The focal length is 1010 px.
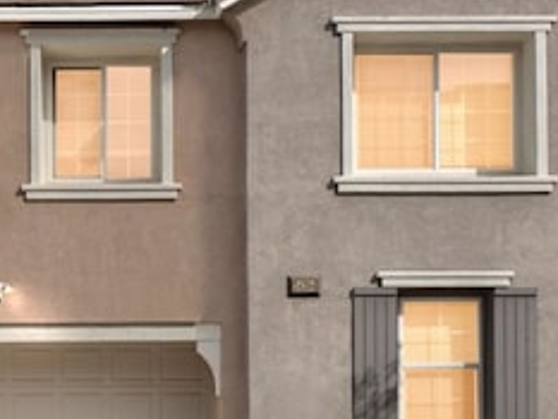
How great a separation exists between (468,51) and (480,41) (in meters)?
0.19

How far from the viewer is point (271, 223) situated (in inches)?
446

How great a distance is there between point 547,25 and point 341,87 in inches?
95.3

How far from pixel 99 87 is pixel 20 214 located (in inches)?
75.7

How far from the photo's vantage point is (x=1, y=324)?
11266 millimetres

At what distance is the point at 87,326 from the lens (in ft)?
37.5

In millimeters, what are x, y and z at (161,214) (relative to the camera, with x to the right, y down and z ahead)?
(-1368, 56, 11596)

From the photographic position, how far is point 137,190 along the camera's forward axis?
455 inches

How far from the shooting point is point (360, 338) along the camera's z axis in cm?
1129

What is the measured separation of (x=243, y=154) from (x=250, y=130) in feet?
1.21

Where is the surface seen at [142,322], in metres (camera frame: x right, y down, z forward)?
(-1.58, 1.30, 11.47)

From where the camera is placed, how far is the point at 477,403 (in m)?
11.7

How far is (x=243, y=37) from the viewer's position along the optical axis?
37.9 feet

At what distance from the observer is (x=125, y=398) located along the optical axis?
40.4ft

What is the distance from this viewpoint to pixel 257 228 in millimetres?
11322

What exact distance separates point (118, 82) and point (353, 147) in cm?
297

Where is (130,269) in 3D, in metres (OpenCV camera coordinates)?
(-1.72, 0.69, 11.49)

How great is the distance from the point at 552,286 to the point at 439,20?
325 cm
